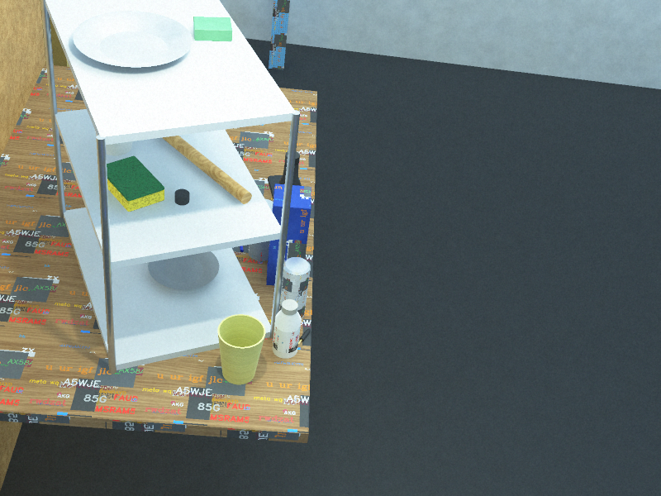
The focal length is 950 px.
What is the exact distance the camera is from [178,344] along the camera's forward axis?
179.8cm

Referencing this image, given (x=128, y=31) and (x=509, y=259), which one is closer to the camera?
(x=128, y=31)

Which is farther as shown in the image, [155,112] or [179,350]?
[179,350]

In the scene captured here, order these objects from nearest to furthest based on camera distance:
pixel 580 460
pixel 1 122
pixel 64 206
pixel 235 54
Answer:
pixel 235 54 → pixel 64 206 → pixel 1 122 → pixel 580 460

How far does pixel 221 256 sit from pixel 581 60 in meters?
3.015

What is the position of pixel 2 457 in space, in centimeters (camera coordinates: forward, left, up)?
(246.9, 85.3, -54.5)

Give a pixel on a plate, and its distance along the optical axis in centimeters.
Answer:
(132, 39), 165.1 centimeters

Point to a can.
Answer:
(296, 283)

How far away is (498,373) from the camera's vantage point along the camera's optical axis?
3.001 metres

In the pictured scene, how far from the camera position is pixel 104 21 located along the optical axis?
1.665 m

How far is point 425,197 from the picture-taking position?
368.6cm

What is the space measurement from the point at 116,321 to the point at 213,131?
0.426 m

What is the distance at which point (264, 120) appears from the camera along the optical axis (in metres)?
1.520

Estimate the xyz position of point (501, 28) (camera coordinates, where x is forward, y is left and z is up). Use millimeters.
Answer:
(4419, -799, 1022)

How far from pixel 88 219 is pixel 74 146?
10.46 inches

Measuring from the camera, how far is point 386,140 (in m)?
3.966

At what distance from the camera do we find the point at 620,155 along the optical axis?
13.373 ft

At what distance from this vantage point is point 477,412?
286.7 centimetres

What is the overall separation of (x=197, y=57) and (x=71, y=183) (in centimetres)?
66.5
